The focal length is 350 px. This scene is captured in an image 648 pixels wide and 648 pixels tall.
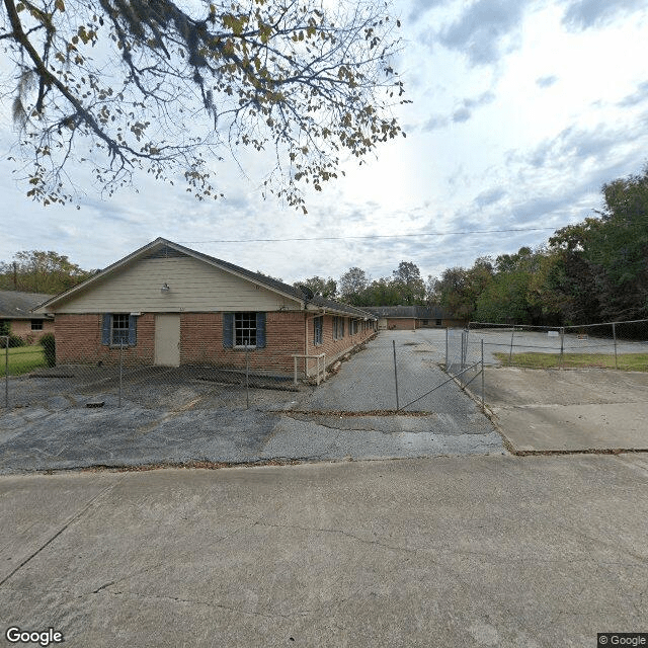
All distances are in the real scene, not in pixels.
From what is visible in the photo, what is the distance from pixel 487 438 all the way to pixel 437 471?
5.59 ft

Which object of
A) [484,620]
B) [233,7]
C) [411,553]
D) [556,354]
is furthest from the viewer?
[556,354]

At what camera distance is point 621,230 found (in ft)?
90.7

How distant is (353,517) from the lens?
12.0 feet

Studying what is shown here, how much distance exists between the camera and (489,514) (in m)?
3.66

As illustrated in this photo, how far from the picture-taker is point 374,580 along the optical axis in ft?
9.01

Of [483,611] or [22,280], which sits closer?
[483,611]

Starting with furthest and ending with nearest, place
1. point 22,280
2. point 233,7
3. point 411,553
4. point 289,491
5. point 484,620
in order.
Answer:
1. point 22,280
2. point 233,7
3. point 289,491
4. point 411,553
5. point 484,620

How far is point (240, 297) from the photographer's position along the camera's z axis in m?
12.0

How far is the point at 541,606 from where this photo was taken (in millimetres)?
2441

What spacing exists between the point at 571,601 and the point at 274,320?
10056 millimetres

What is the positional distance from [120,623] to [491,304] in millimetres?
55340

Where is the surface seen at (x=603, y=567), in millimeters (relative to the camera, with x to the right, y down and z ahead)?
(2283, 1986, 2820)

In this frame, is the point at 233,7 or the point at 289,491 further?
the point at 233,7

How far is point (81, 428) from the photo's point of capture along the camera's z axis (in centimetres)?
680

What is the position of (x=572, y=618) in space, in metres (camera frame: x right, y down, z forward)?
(1.68, 1.99, 2.34)

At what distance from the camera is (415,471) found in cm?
480

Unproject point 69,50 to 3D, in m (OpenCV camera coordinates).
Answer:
(-4.52, -4.87, 6.14)

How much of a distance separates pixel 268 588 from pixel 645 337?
37.3 metres

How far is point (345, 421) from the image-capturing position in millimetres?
7090

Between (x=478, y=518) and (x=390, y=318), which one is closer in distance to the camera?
(x=478, y=518)

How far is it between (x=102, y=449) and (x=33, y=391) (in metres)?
6.50

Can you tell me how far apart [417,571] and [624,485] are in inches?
130
